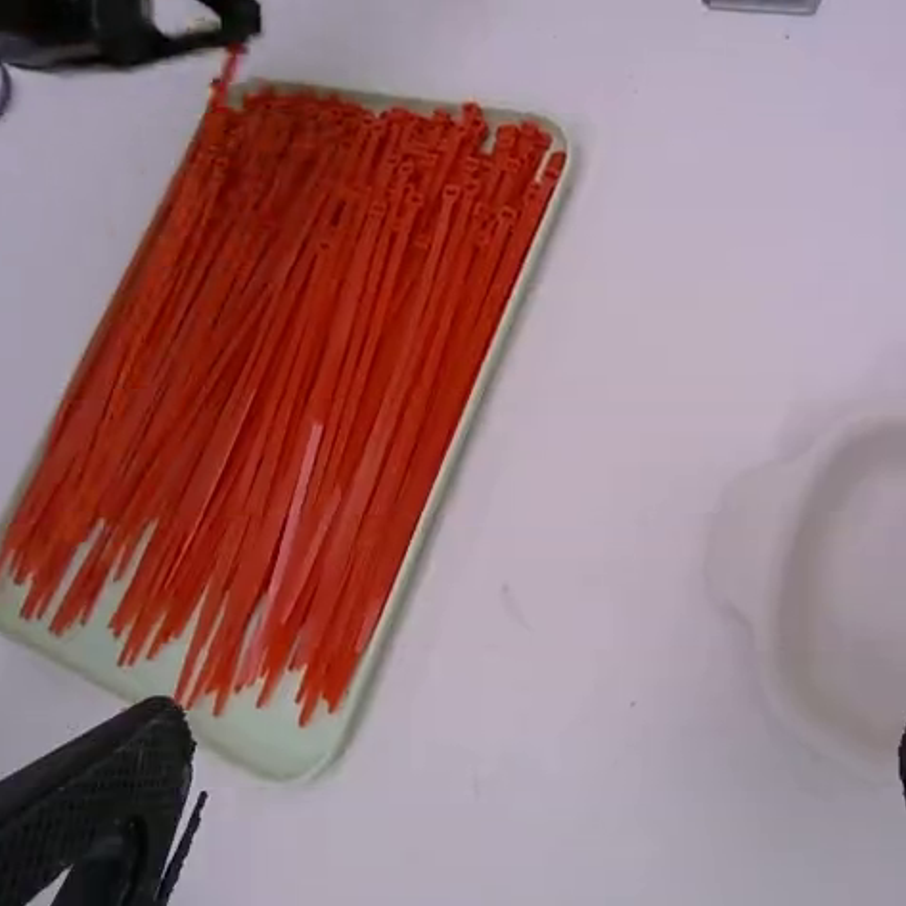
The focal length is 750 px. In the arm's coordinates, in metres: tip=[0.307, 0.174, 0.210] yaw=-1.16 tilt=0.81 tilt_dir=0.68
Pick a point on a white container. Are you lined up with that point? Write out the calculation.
White container: at (772, 546)
Spot straight below the gripper: (706, 713)
Error right in the image ≈ 0.033 m
Error up in the image ≈ 0.062 m
Image right, in the arm's axes = (cos(yaw), sin(yaw)) = (cos(-1.16), sin(-1.16)) = (0.399, -0.917)
Image up, in the arm's axes = (-sin(yaw), cos(yaw)) = (0.917, 0.399)
Move = error right × image right + error up × image up = 0.033 × (0.399, -0.917) + 0.062 × (0.917, 0.399) = (0.070, -0.006) m
Target = tip + move = (0.307, 0.174) + (0.070, -0.006) = (0.377, 0.168) m
Length of the move = √(0.070² + (-0.006)²) = 0.070 m
Lined up (within 0.02 m)? 0.070 ≥ 0.02, so no
